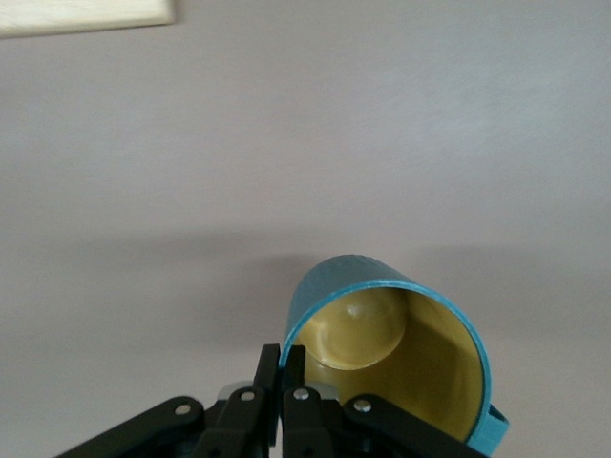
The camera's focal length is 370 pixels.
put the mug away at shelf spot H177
Find the real distance, not the image one, between the cup near (386, 359) and the point at (168, 209). Give it in inches.
9.4 inches.
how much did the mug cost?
i can't tell the mug's price from a photo.
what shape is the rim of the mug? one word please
round
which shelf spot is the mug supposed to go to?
shelf spot H177
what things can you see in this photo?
a mug, black gripper fingers, a pale wooden piece, a light surface
